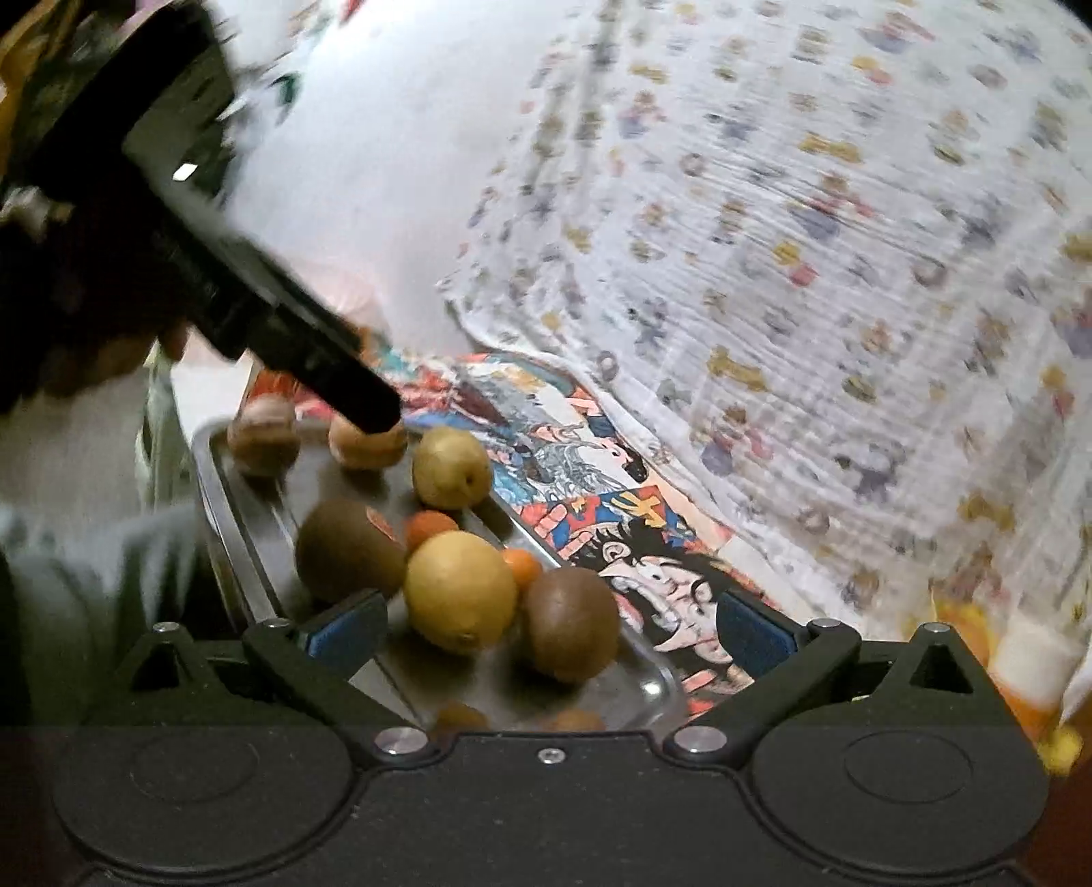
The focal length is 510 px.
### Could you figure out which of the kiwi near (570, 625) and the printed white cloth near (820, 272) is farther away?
the printed white cloth

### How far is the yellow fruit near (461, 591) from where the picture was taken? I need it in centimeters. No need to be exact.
22 cm

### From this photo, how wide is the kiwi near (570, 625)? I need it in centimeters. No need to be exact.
5 cm

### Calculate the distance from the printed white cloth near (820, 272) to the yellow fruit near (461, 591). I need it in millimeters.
470 mm

